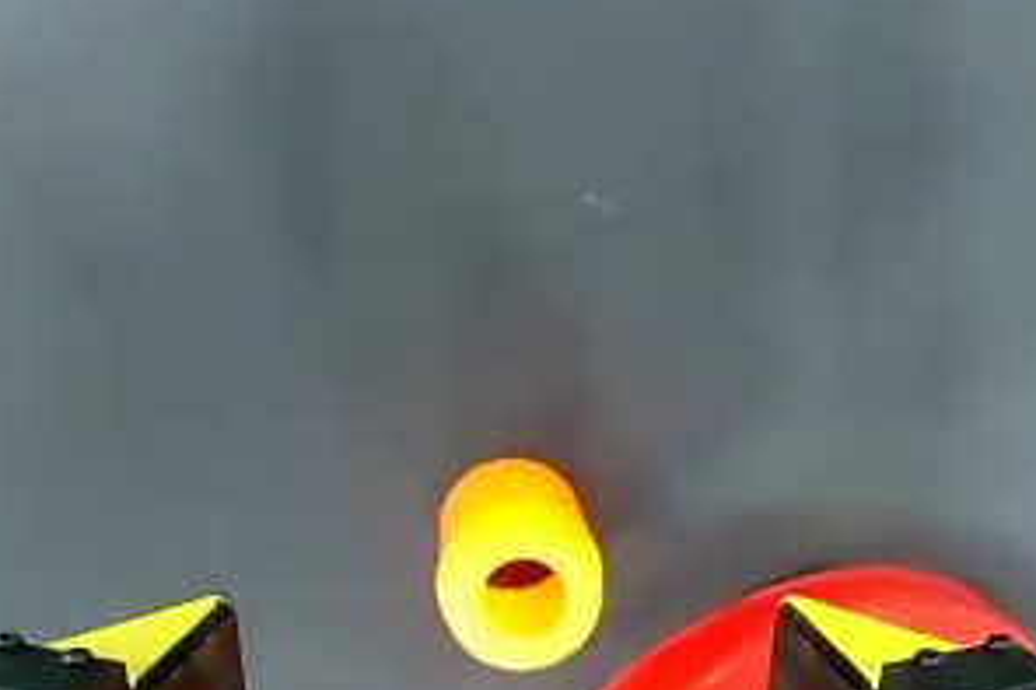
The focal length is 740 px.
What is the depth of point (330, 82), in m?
0.165
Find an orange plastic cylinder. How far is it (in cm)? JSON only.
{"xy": [523, 565], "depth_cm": 12.2}
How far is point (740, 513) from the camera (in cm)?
17.0
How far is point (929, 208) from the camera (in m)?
0.174
